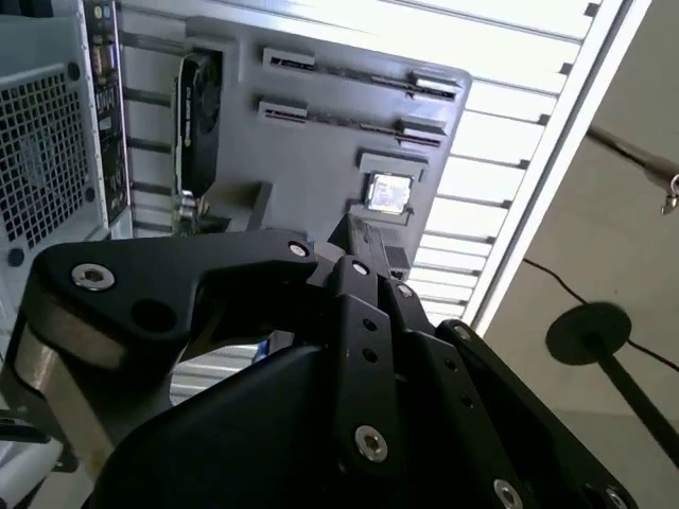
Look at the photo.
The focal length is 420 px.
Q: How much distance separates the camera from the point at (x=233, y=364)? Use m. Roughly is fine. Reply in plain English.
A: I'd say 0.49 m.
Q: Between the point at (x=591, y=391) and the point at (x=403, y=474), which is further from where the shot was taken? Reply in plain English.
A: The farther one is the point at (x=591, y=391).
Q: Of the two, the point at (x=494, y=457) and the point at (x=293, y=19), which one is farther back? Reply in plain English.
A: It's the point at (x=293, y=19).
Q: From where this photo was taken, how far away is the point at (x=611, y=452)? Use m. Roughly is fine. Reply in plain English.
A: Around 2.02 m.
